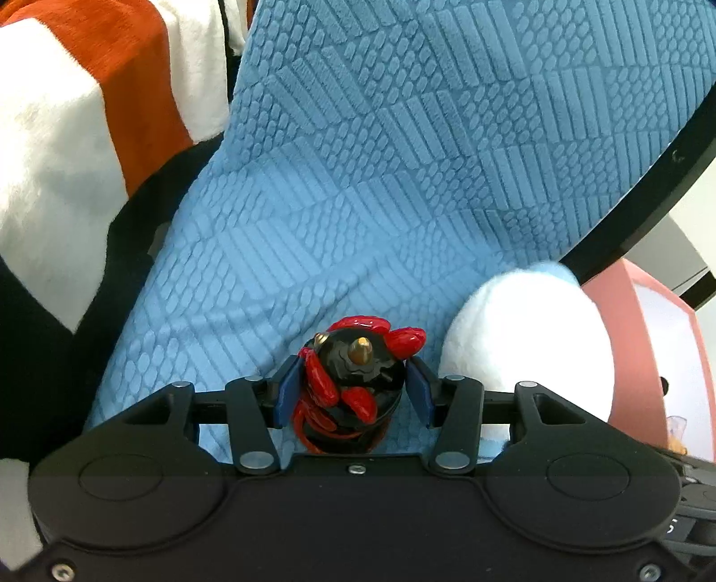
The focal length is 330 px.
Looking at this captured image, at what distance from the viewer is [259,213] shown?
0.906 feet

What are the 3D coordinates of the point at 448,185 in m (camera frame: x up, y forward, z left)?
(0.090, 0.295, -0.084)

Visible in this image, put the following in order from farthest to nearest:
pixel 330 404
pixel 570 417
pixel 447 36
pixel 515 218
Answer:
pixel 515 218, pixel 447 36, pixel 330 404, pixel 570 417

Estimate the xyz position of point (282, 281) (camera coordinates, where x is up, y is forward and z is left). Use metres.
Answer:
(0.001, 0.249, 0.055)

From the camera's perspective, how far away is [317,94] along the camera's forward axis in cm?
23.4

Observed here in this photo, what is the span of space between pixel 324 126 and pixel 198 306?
0.566 feet

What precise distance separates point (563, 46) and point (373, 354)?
24.8 cm

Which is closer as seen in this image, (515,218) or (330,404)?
(330,404)

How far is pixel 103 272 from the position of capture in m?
0.174

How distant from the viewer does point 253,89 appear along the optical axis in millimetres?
224

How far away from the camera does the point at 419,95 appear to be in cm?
22.8

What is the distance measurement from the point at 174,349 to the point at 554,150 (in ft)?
1.083

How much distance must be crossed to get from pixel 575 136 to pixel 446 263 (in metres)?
0.172

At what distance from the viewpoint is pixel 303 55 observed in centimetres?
20.8

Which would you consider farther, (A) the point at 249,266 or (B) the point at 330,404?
(A) the point at 249,266

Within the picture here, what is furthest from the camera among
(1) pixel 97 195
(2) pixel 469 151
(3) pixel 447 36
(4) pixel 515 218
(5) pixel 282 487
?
(4) pixel 515 218

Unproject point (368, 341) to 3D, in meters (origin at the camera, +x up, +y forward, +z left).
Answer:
(-0.025, 0.143, -0.005)

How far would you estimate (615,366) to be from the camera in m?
0.229

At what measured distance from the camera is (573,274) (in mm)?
305

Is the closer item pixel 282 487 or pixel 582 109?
pixel 282 487

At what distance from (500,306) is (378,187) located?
0.162 meters

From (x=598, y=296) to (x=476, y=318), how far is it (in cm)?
17.4

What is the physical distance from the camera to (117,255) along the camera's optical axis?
18.8 cm
